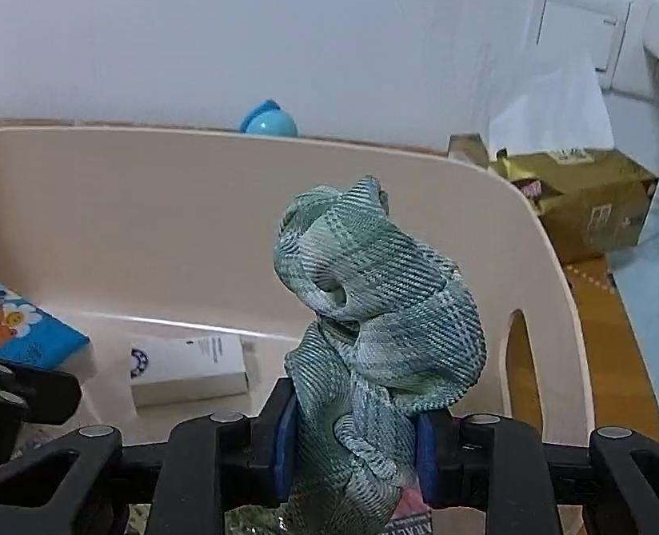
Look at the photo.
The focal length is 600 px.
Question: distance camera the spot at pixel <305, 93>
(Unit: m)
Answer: 0.536 meters

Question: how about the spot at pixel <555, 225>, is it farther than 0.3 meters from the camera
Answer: yes

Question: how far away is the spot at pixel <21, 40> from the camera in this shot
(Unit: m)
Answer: 0.541 meters

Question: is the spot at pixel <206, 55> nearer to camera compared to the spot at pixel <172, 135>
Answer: no

